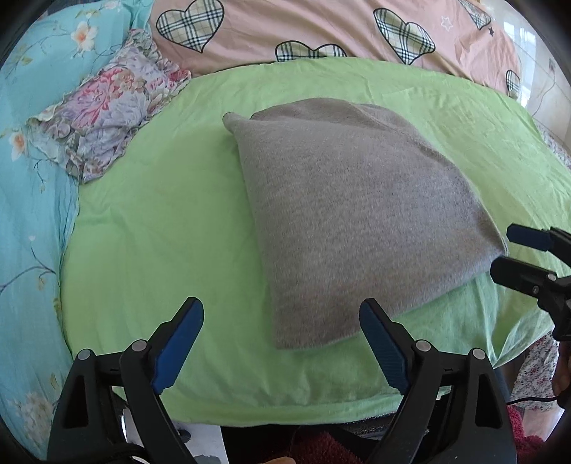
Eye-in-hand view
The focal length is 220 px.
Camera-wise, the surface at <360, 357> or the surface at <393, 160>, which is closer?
Comparing the surface at <360, 357> with the surface at <393, 160>, the nearer to the camera is the surface at <360, 357>.
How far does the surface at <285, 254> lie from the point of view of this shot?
In this image, the depth of the surface at <285, 254> is roughly 14.1 centimeters.
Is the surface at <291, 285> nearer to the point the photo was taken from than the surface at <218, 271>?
Yes.
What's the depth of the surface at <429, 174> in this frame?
In camera coordinates, the surface at <429, 174> has a depth of 16.2 centimeters.
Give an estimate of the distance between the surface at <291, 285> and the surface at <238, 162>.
As the crow flies, the surface at <291, 285> to the surface at <238, 162> is 19.6 centimeters.
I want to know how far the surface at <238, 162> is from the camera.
The camera is separated from the surface at <238, 162> by 27.1 centimeters.
